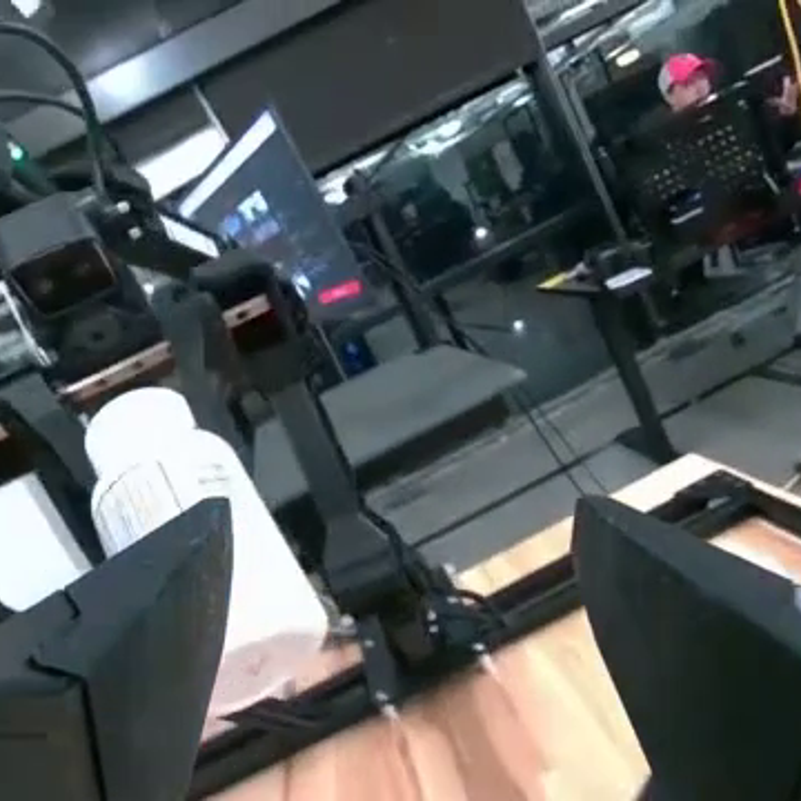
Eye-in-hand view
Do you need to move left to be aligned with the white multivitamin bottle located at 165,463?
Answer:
Yep.
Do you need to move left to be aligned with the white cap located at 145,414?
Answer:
Yep.
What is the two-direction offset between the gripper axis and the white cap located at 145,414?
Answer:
Left 3.8 inches / down 2.2 inches.
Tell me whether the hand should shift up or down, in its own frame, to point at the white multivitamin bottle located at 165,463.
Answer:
Down.
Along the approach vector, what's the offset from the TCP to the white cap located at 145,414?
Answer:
About 7.3 inches.
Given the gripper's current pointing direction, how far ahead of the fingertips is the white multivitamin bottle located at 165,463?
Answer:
About 6.1 inches.
